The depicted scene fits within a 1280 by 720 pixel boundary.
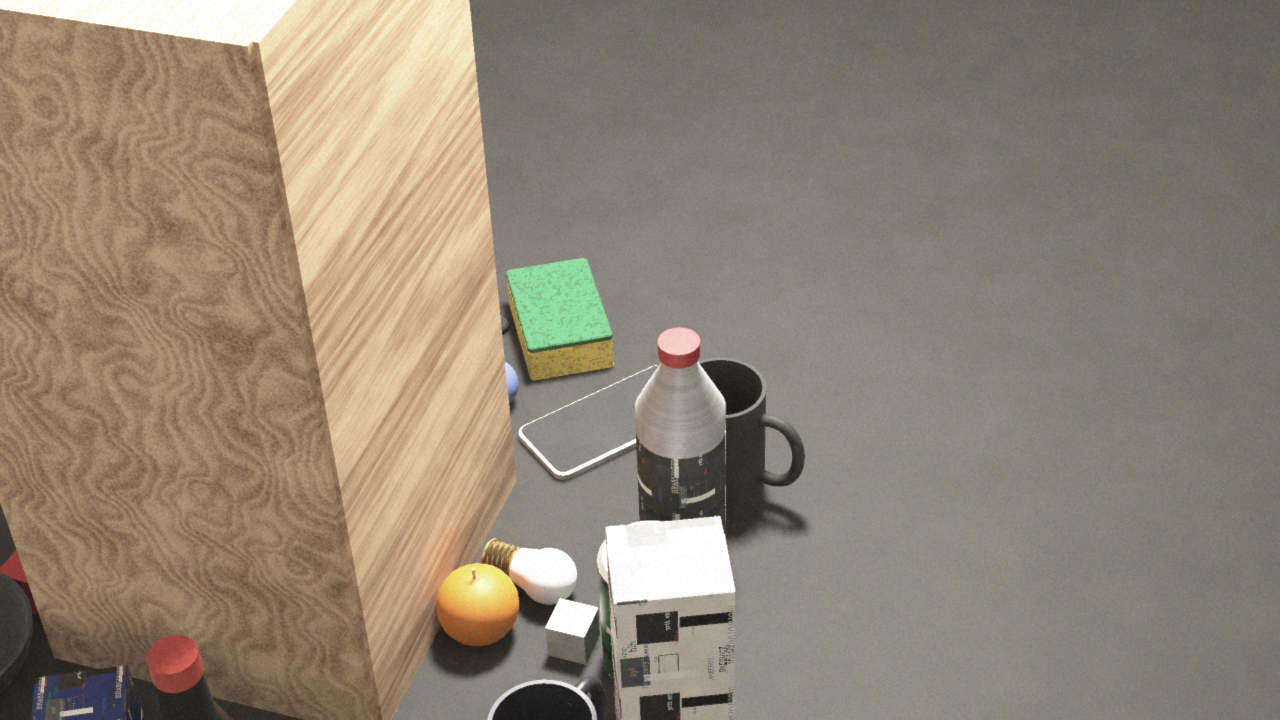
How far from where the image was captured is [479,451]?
1.456 m

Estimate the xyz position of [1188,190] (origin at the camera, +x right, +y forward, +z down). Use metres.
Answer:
(0.525, 1.834, -0.162)

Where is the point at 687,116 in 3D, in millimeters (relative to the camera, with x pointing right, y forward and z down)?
(48, 1957, -248)

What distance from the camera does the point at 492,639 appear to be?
4.608 ft

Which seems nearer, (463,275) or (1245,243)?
(463,275)

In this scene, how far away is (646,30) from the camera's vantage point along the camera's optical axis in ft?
6.847

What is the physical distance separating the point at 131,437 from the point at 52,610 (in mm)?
227

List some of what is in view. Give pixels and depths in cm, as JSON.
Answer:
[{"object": "bulb", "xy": [534, 570], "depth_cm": 143.1}, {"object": "sponge", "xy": [560, 319], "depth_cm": 165.4}]

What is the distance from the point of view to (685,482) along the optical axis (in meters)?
1.408

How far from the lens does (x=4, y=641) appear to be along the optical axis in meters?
1.429

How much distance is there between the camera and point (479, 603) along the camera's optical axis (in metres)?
1.390

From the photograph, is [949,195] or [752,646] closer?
[752,646]

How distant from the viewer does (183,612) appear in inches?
52.72

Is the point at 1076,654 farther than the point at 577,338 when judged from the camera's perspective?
No

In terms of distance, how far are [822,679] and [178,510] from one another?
0.474 meters

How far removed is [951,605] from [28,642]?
2.225ft

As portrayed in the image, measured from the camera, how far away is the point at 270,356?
1141mm

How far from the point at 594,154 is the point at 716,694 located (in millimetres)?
796
